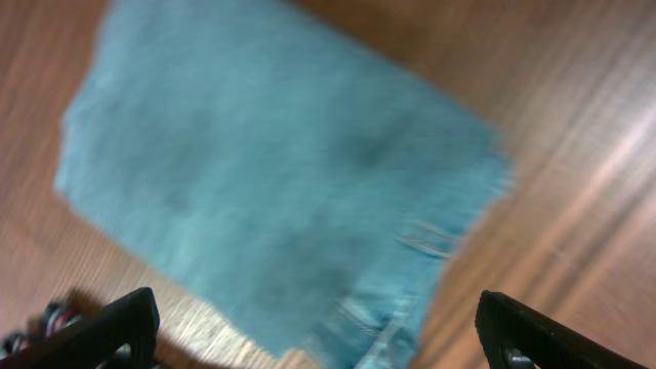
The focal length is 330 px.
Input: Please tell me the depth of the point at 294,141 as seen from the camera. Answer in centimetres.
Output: 16.2 cm
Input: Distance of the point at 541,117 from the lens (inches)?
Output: 7.0 in
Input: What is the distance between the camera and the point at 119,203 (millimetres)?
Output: 197 mm
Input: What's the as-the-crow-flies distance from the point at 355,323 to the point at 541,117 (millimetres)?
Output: 147 mm
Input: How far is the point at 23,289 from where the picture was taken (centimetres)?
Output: 26.7 cm
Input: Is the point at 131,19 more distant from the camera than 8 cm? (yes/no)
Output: yes
